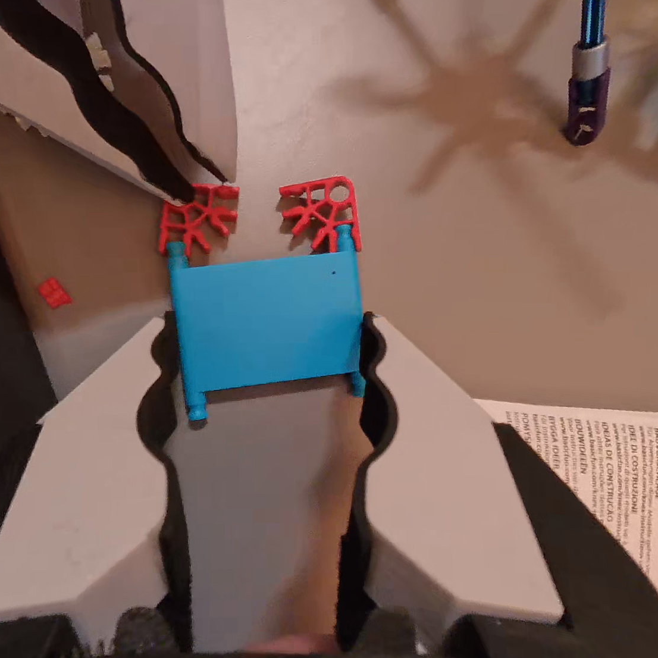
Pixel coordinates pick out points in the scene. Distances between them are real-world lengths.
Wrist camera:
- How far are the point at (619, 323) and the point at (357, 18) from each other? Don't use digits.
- fourteen centimetres
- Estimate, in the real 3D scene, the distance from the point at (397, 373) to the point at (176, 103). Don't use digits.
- eight centimetres
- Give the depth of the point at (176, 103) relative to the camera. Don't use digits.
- eleven centimetres
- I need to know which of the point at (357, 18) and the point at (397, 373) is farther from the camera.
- the point at (357, 18)
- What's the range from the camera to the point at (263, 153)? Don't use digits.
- sixteen centimetres
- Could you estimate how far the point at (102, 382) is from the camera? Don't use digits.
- nine centimetres
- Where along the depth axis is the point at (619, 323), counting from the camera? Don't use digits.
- eighteen centimetres
